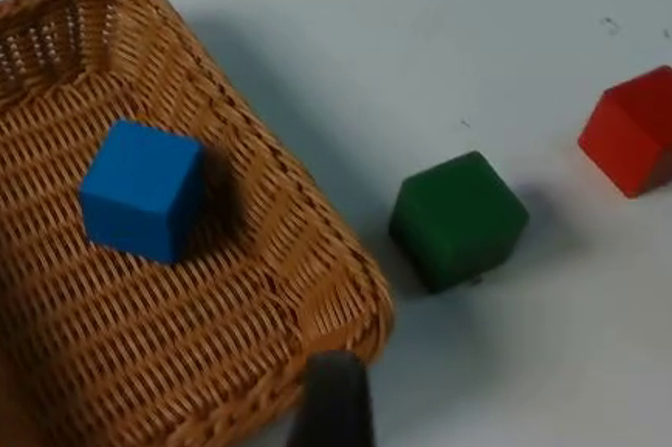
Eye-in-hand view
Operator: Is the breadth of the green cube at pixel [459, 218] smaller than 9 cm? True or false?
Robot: True.
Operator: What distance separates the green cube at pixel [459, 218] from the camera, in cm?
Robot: Approximately 48.9 cm.
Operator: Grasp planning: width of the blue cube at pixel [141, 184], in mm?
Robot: Approximately 63 mm.
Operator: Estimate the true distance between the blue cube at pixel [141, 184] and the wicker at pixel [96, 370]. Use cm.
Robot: Approximately 9.5 cm.
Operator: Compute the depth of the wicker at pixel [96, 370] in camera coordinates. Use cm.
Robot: Approximately 47.3 cm.
